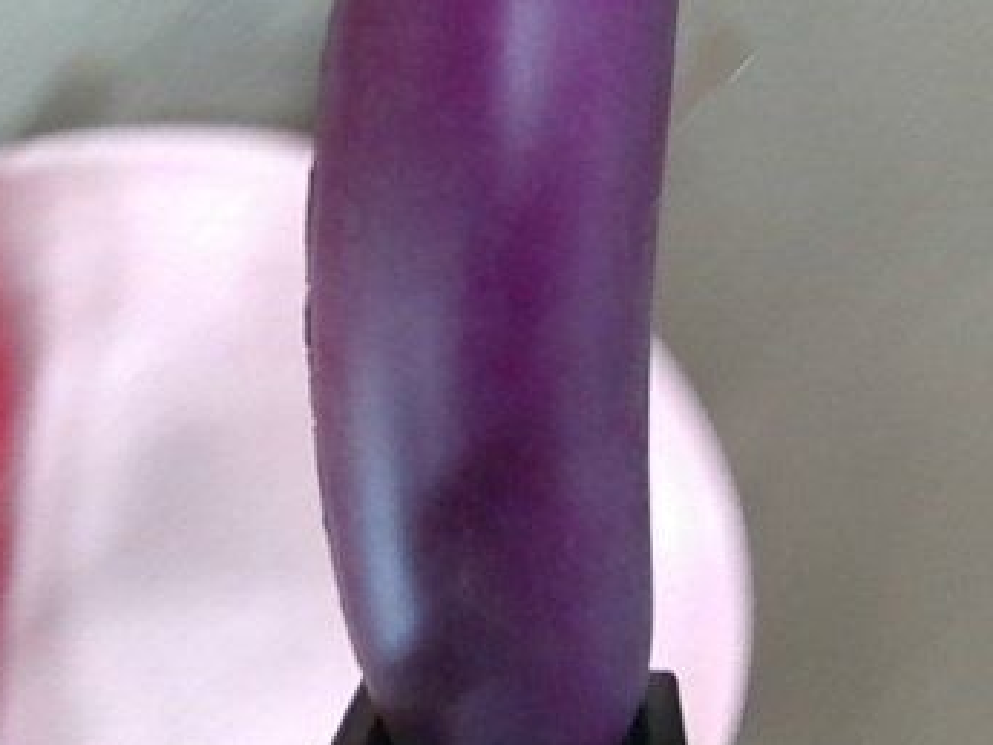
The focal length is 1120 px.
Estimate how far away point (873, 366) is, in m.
0.24
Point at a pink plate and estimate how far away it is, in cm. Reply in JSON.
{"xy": [179, 665], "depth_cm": 21.0}
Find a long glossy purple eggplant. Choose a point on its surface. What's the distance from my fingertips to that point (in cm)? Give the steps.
Where the fingertips would meet: at (517, 733), depth ≈ 16.4 cm
Long glossy purple eggplant: at (493, 119), depth ≈ 10.0 cm
Forward = object depth − fingertip depth = 10.0 − 16.4 = -6.4 cm
Right of the fingertips ≈ 0.2 cm
Down from the fingertips ≈ -7.9 cm
Total distance = √(forward² + right² + down²) = √((-6.4)² + 0.2² + (-7.9)²) = 10.2 cm
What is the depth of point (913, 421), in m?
0.25
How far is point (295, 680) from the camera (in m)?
0.22
